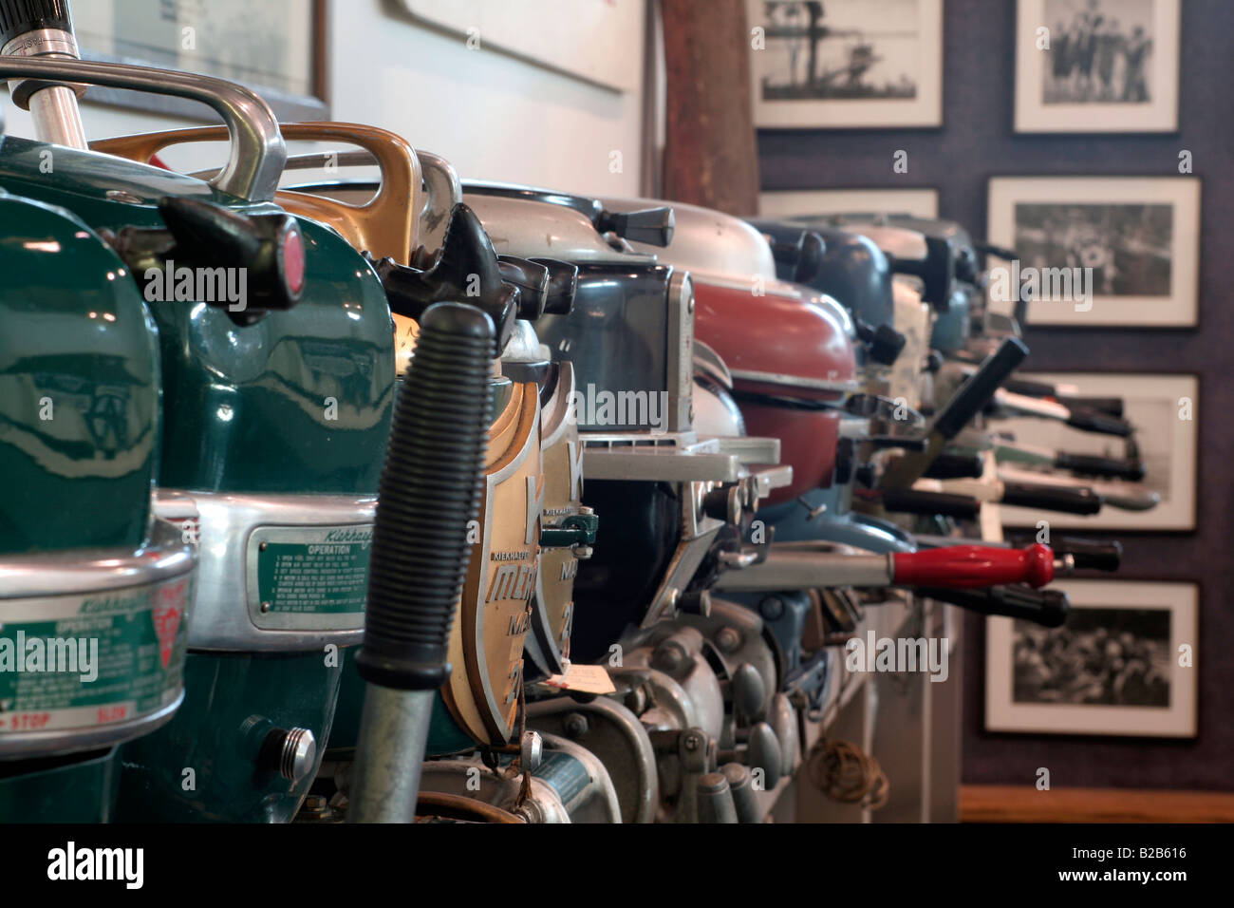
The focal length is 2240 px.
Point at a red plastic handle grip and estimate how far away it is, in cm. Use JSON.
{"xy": [974, 567], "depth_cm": 185.6}
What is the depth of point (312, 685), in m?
1.184
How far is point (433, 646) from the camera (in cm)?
105.6
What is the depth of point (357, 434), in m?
1.161
